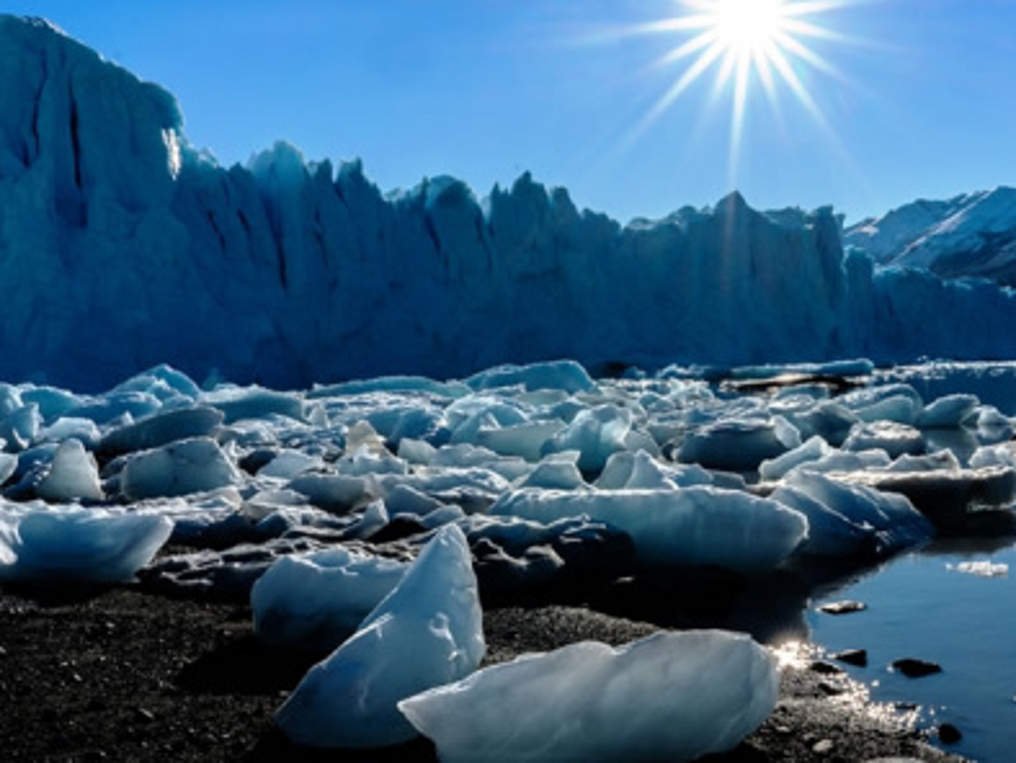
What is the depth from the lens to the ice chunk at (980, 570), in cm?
512.9
